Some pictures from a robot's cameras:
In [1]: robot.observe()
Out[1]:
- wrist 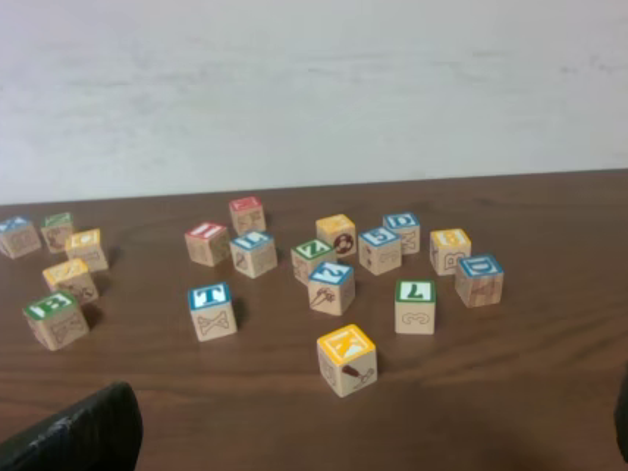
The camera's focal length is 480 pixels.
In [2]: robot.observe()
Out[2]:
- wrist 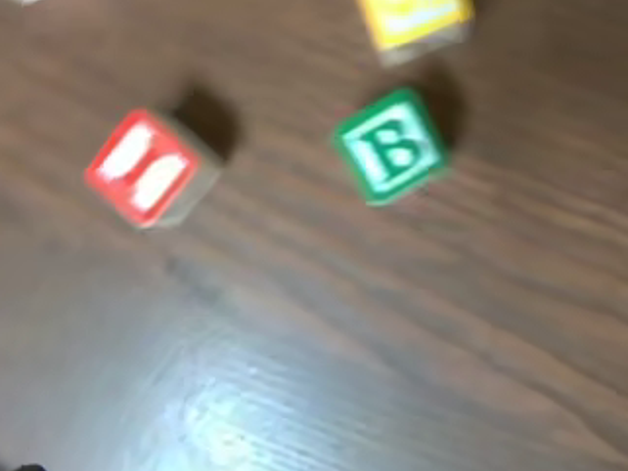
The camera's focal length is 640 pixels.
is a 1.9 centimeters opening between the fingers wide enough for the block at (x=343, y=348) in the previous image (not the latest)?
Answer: Nope
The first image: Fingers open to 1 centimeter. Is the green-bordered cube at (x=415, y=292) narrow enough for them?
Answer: Nope
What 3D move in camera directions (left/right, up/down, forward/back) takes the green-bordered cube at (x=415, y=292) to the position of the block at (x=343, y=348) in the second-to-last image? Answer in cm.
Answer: Left: 5.1 centimeters, down: 3.2 centimeters, back: 4.8 centimeters
